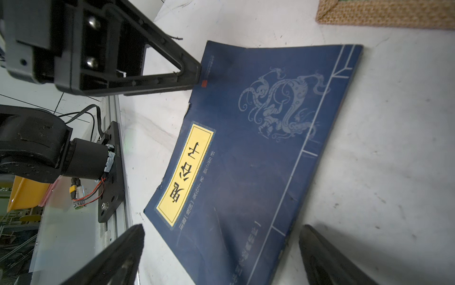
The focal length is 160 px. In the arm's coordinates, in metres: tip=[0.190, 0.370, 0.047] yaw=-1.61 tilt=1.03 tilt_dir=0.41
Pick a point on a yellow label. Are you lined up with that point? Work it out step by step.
Yellow label: pixel (171, 204)
Spot straight below the gripper: (245, 230)
Gap right in the image ≈ -0.089 m
Gap up in the image ≈ 0.021 m
Image right, in the arm's axes = (cos(yaw), sin(yaw)) = (cos(-1.61), sin(-1.61)) = (-0.039, -0.999)
Image up, in the arm's axes = (-sin(yaw), cos(yaw)) = (0.999, -0.039)
Move = gap right * image right + gap up * image up = -0.089 * (-0.039, -0.999) + 0.021 * (0.999, -0.039) = (0.024, 0.088) m
New position = tip + move = (0.190, 0.370) + (0.024, 0.088) = (0.214, 0.458) m
Length of the move = sqrt(0.024^2 + 0.088^2) = 0.091 m
Lined up (within 0.02 m)? 0.091 >= 0.02, so no
